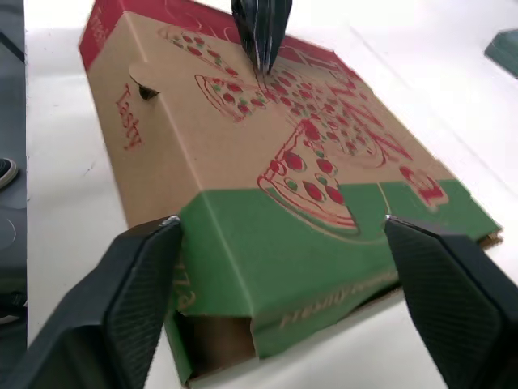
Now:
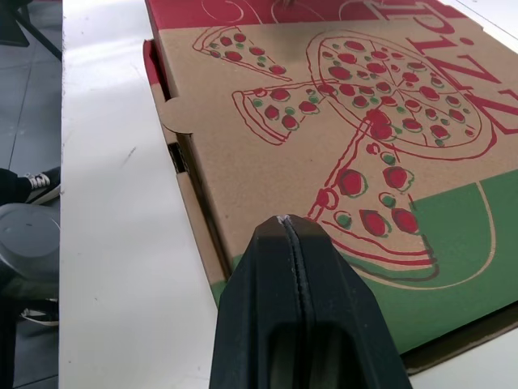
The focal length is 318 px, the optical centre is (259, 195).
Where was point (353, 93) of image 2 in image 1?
[290, 105]
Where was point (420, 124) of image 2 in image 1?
[338, 138]
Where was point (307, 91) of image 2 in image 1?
[256, 93]
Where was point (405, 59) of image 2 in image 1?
[324, 95]
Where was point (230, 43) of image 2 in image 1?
[191, 41]
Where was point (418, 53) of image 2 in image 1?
[333, 94]
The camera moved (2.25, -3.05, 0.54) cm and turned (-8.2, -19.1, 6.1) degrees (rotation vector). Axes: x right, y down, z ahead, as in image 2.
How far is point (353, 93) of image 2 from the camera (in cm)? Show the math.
Same point in image 1: (290, 105)
Lens distortion: small
Without the rotation = (290, 105) rotated by (8.2, 19.1, -6.1) degrees = (396, 32)
Shift in y = 32 - 93 = -61 px
Pixels from centre = 32 - 195 = -163 px
Depth = (focal length * move down - pixels from centre * move ahead) / shift = (318 * (-3.05) - (-163) * 0.54) / (-61) = (-969.9 - (-88.02)) / (-61) = -881.88 / (-61) = 14.5 cm
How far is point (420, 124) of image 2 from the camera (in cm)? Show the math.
Same point in image 1: (338, 138)
Lens distortion: small
Without the rotation = (338, 138) rotated by (8.2, 19.1, -6.1) degrees = (461, 60)
Shift in y = 60 - 124 = -64 px
Pixels from centre = 60 - 195 = -135 px
Depth = (focal length * move down - pixels from centre * move ahead) / shift = (318 * (-3.05) - (-135) * 0.54) / (-64) = (-969.9 - (-72.9)) / (-64) = -897 / (-64) = 14.0 cm
